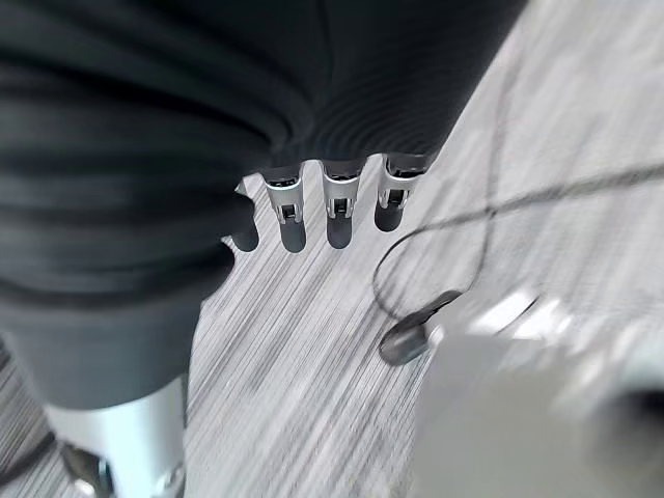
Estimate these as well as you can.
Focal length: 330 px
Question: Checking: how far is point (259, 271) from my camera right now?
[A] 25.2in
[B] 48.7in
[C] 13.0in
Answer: A

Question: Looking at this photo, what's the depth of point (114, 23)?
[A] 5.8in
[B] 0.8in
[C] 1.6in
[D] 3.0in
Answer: C

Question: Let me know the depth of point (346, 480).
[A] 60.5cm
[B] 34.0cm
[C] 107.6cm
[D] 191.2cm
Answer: A

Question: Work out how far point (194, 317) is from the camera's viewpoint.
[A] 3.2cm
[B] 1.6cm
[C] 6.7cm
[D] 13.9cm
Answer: C

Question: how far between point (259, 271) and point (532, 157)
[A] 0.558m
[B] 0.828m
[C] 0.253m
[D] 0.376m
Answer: A

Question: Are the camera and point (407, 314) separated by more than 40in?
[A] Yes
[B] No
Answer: B

